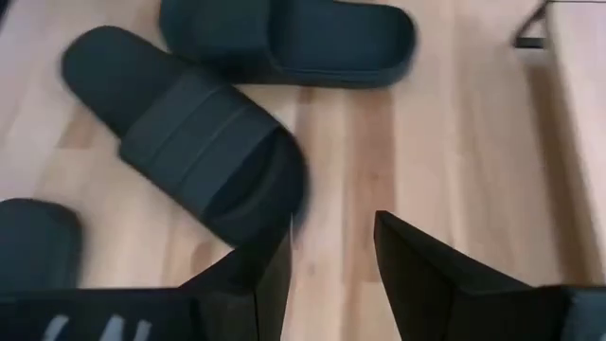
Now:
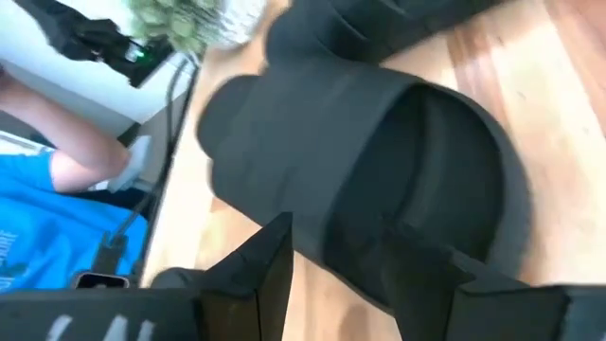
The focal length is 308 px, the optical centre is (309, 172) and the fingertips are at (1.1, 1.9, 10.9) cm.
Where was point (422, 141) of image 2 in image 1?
[268, 162]
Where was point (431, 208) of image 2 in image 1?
[264, 197]
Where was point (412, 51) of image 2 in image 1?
[274, 85]
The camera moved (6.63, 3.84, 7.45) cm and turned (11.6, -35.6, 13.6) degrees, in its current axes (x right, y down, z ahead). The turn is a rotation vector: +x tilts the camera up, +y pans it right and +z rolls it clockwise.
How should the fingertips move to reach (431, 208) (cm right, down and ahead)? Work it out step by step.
Match in image 1: (264, 197)
Lens distortion: small
Without the rotation = (264, 197) rotated by (-11.6, 35.6, -13.6) degrees = (487, 256)
Shift in x = 487 - 431 = 56 px
Pixels from centre = 487 - 309 = 178 px
Depth = (focal length · move right - pixels from centre · move ahead) / shift = (308 · 6.63 - 178 · 7.45) / 56 = (2042.04 - 1326.1) / 56 = 715.94 / 56 = 12.8 cm
Right of the camera = (x - centre x) · depth / focal length = (431 - 309) · 12.8 / 308 = 5.1 cm
Down from the camera = (y - centre y) · depth / focal length = (208 - 172) · 12.8 / 308 = 1.5 cm
Offset = (right, down, depth) - fingertips = (5.1, 1.5, 12.8) - (1.1, 1.9, 10.9) = (4.0, -0.4, 1.9) cm
Would the fingertips close on that exact spot? no
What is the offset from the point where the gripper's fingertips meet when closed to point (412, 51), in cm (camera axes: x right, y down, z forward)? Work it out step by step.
Match in image 1: (274, 85)
Lens distortion: small
Without the rotation = (274, 85) rotated by (-11.6, 35.6, -13.6) degrees = (462, 132)
Shift in y = 132 - 51 = 81 px
Pixels from centre = 132 - 172 = -40 px
Depth = (focal length · move down - pixels from centre · move ahead) / shift = (308 · 3.84 - (-40) · 7.45) / 81 = (1182.72 - (-298)) / 81 = 1480.72 / 81 = 18.3 cm
Right of the camera = (x - centre x) · depth / focal length = (412 - 309) · 18.3 / 308 = 6.1 cm
Down from the camera = (y - centre y) · depth / focal length = (51 - 172) · 18.3 / 308 = -7.2 cm
Offset = (right, down, depth) - fingertips = (6.1, -7.2, 18.3) - (1.1, 1.9, 10.9) = (5.0, -9.1, 7.4) cm
Would the fingertips close on that exact spot? no
